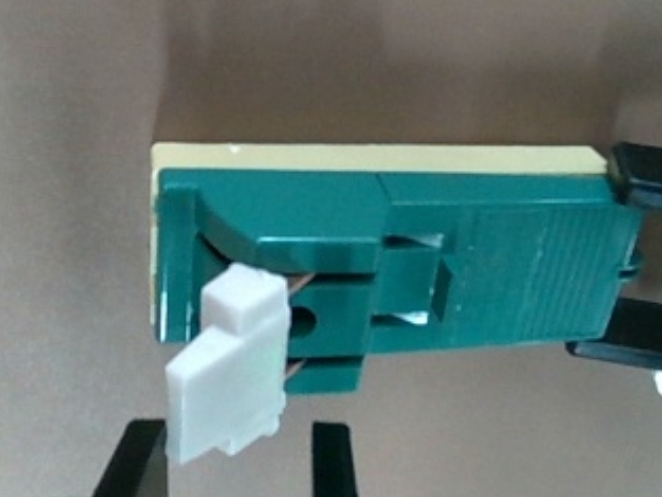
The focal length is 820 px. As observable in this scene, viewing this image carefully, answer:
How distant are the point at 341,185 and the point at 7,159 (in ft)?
0.263

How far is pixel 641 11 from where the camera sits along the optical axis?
0.209m

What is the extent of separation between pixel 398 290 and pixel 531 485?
0.406 ft

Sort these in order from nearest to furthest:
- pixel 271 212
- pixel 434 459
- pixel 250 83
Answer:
pixel 271 212 → pixel 250 83 → pixel 434 459

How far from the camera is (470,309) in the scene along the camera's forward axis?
205 mm

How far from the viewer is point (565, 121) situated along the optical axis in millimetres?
220

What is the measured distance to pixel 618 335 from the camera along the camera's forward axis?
0.226m

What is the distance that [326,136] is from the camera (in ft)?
0.679

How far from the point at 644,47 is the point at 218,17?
11.2 centimetres

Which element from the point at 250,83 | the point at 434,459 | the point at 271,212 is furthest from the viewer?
the point at 434,459

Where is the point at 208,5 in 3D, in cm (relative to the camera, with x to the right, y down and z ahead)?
(-2.8, -5.6, 18.5)

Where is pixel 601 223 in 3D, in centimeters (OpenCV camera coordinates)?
(6.6, -0.7, 20.2)

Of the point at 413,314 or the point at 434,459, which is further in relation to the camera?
the point at 434,459

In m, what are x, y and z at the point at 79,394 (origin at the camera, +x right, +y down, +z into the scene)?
(-0.070, 0.040, 0.229)

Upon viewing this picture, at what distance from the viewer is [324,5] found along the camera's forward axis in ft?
0.624

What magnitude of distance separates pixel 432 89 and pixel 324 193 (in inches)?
1.77

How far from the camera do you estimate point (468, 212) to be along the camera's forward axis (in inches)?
7.50

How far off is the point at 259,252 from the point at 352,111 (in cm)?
5.6

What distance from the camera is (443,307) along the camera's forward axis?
19.9 centimetres

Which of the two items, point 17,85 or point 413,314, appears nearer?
point 17,85

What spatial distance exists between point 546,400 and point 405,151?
10.7cm

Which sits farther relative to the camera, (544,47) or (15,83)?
(544,47)

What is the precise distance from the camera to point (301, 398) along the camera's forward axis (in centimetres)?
24.6
